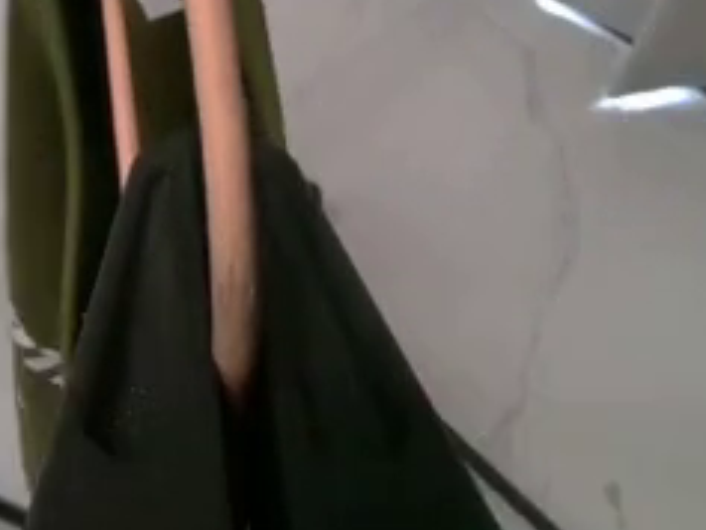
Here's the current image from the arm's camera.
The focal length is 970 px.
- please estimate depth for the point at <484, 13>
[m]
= 1.558
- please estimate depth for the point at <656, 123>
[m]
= 1.493
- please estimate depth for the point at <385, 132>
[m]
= 1.423
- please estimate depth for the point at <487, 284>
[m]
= 1.325
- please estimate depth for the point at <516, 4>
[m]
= 1.577
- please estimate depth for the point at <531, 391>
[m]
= 1.262
